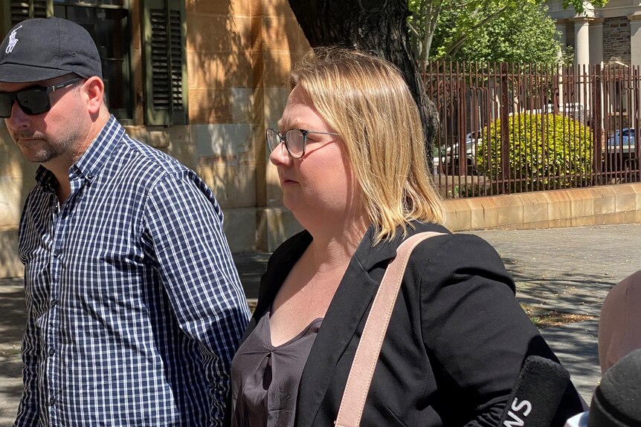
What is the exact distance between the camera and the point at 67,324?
7.81 feet

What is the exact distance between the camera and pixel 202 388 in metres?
2.42

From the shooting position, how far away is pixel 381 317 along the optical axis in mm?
1851

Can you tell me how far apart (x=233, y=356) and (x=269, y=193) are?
9.36 m

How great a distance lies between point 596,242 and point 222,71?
5.79 meters

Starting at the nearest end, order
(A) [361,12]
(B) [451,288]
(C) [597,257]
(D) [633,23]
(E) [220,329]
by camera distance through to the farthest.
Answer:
(B) [451,288] < (E) [220,329] < (A) [361,12] < (C) [597,257] < (D) [633,23]

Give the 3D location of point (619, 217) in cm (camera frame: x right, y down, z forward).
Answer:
(520, 8, 1619)

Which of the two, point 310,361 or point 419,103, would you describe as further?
point 419,103

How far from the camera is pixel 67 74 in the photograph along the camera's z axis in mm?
2500

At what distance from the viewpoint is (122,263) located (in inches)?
93.3

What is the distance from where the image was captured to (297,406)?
1.94 meters

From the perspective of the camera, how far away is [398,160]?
2.07 metres

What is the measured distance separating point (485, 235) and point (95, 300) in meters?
11.5

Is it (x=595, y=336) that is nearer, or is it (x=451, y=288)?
(x=451, y=288)

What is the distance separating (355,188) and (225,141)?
959 centimetres

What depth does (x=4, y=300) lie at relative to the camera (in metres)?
8.73

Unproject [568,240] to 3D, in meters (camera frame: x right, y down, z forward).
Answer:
(3.53, 0.39, 13.25)

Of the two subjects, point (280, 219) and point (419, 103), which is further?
point (280, 219)

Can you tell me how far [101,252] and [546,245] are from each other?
10.9 m

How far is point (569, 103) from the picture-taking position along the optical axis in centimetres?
1578

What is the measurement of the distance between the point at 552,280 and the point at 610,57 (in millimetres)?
42105

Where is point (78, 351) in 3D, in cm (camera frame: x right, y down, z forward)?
(-61, 35, 236)

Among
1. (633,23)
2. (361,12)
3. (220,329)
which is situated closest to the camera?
(220,329)
